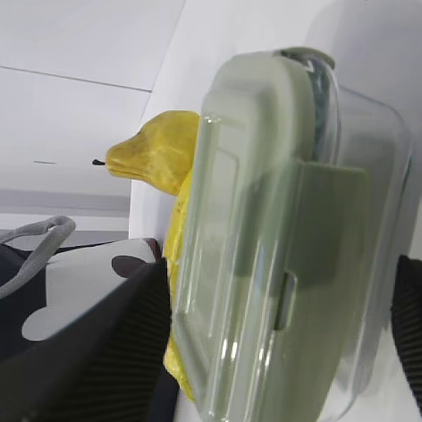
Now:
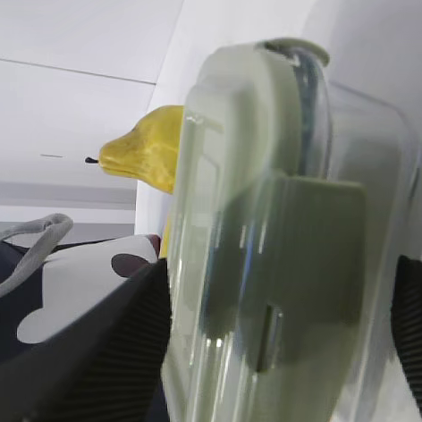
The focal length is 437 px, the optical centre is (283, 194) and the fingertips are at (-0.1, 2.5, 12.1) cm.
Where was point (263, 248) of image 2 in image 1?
[282, 223]
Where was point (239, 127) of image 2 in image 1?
[260, 123]
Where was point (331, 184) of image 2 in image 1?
[340, 169]
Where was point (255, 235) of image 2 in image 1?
[275, 212]
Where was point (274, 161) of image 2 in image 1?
[292, 149]
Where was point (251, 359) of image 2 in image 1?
[270, 319]
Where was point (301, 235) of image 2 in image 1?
[313, 212]
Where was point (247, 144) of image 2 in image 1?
[268, 136]
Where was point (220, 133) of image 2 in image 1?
[241, 129]
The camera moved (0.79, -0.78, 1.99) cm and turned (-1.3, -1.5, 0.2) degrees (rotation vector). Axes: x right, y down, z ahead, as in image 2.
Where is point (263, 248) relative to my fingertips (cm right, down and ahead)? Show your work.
Match in image 1: (282, 223)
Lens distortion: small
Corrected for the turn = (282, 223) rotated by (1.3, 1.5, -0.2) degrees = (294, 213)
Parallax in y = 213 − 248 = -35 px
Pixels from centre = 213 − 194 = 19 px
Depth = (focal length × move down − pixels from centre × move ahead) ÷ parallax = (437 × (-0.78) − 19 × 1.99) ÷ (-35) = (-340.86 − 37.81) ÷ (-35) = -378.67 ÷ (-35) = 10.8 cm
Right of the camera = (x − centre x) × depth ÷ focal length = (263 − 283) × 10.8 ÷ 437 = -0.5 cm
Down from the camera = (y − centre y) × depth ÷ focal length = (248 − 194) × 10.8 ÷ 437 = 1.3 cm
From the fingertips = (right, down, depth) − fingertips = (-0.5, 1.3, 10.8) − (-0.1, 2.5, 12.1) = (-0.4, -1.2, -1.3) cm
Between the fingers? maybe
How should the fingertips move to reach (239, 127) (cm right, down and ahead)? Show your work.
Match in image 1: (260, 123)
Lens distortion: small
Corrected for the turn = (260, 123) rotated by (1.3, 1.5, -0.2) degrees = (271, 113)
Parallax in x = 271 − 239 = 32 px
Pixels from centre = 271 − 283 = -12 px
Depth = (focal length × move right − pixels from centre × move ahead) ÷ parallax = (437 × 0.79 − (-12) × 1.99) ÷ 32 = (345.23 − (-23.88)) ÷ 32 = 369.11 ÷ 32 = 11.5 cm
Right of the camera = (x − centre x) × depth ÷ focal length = (239 − 283) × 11.5 ÷ 437 = -1.2 cm
Down from the camera = (y − centre y) × depth ÷ focal length = (127 − 194) × 11.5 ÷ 437 = -1.8 cm
From the fingertips = (right, down, depth) − fingertips = (-1.2, -1.8, 11.5) − (-0.1, 2.5, 12.1) = (-1.1, -4.3, -0.6) cm
Between the fingers? no
